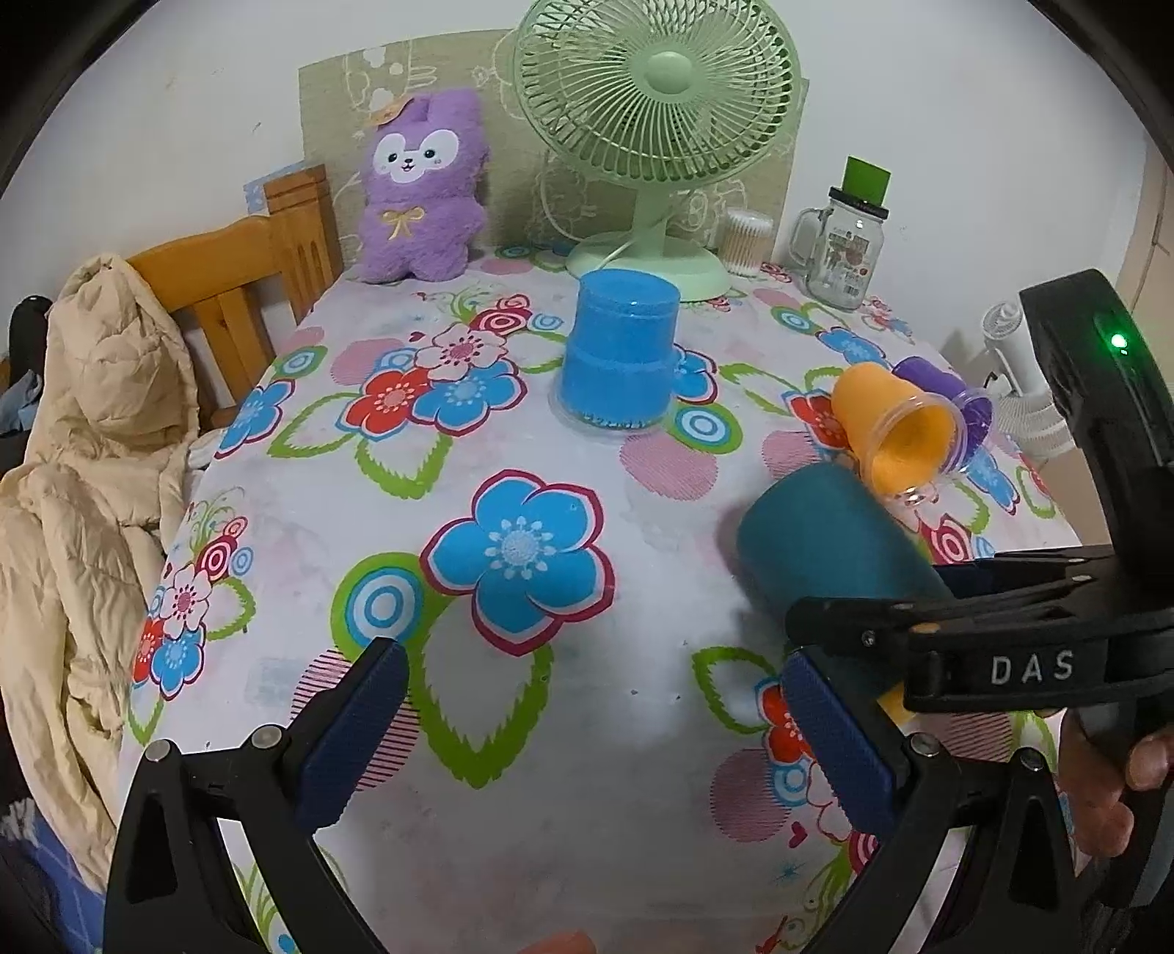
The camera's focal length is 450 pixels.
Judging by the image, how wide do you think the blue cup at x=621, y=362 is, in millimeters? Format: JSON
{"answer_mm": 58}
Which has the lower depth value, the blue cup at x=621, y=362 or the plush toy at x=430, y=150? Format: JSON
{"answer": "blue cup"}
The orange cup at x=907, y=435 — depth, in millimeters? Format: JSON
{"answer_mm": 239}
